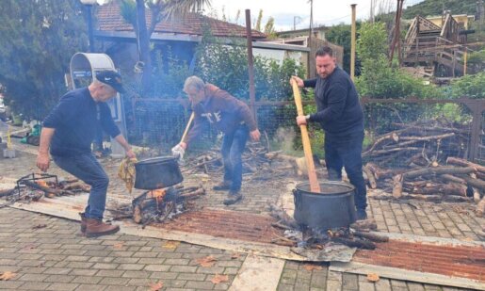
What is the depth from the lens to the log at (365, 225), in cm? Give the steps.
Edges: (350, 225), (377, 225)
Actual size across the line of sight ≈ 30.5 cm
Apparent size = 377 − 350 = 27 px
Focal length ≈ 370 px
Depth = focal length × actual size / apparent size = 370 × 30.5 / 27 = 418.0 cm
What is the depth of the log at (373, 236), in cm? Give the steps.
Edges: (353, 232), (388, 240)
Actual size across the line of sight ≈ 39.9 cm
Apparent size = √((388 − 353)² + (240 − 232)²) = 36 px
Depth = focal length × actual size / apparent size = 370 × 39.9 / 36 = 410.1 cm
